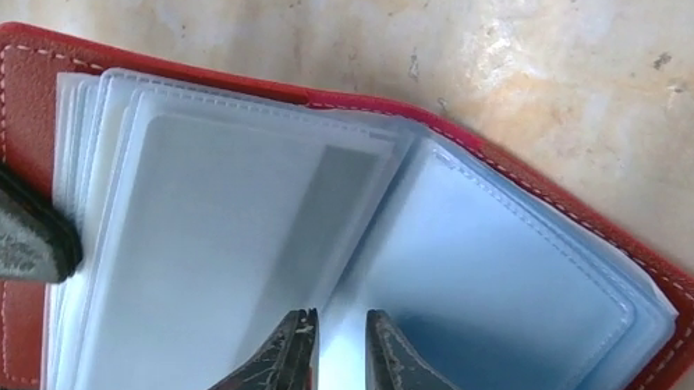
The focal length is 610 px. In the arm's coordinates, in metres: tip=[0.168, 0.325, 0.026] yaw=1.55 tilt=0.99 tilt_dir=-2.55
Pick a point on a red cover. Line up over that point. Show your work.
Red cover: at (31, 53)
Spot straight below the gripper: (354, 318)
Gap right in the picture ≈ -0.021 m
Gap up in the picture ≈ 0.059 m
Picture right, in the arm's axes = (cos(yaw), sin(yaw)) = (cos(1.55), sin(1.55)) = (0.021, 1.000)
Picture up, in the arm's axes = (-sin(yaw), cos(yaw)) = (-1.000, 0.021)
Move = gap right · picture right + gap up · picture up = -0.021 · (0.021, 1.000) + 0.059 · (-1.000, 0.021) = (-0.059, -0.020) m
Goal = tip + move = (0.168, 0.325) + (-0.059, -0.020) = (0.109, 0.305) m
Length of the move = √((-0.059)² + (-0.020)²) = 0.062 m
Lined up already (within 0.02 m)? 0.062 ≥ 0.02, so no
